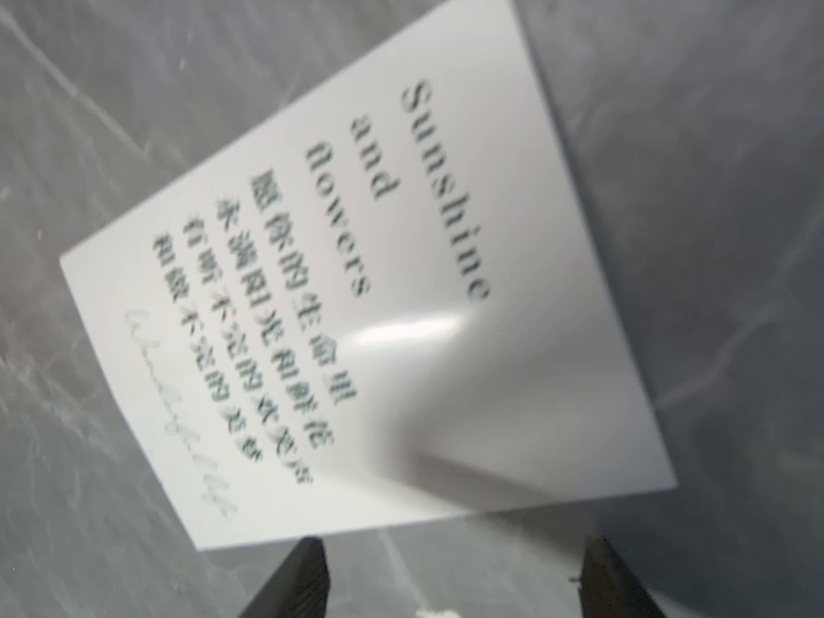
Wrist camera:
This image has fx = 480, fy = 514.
Along the gripper's forward direction, how far do the fingertips have left to the white card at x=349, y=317? Measure in cm. Number only. Answer: 3.2
Give me the side offset to the white card, measured from the fingertips. Measure in cm. Answer: left: 2.4
Which one, up or down in the camera frame, makes the tool point straight at the white card? Answer: up
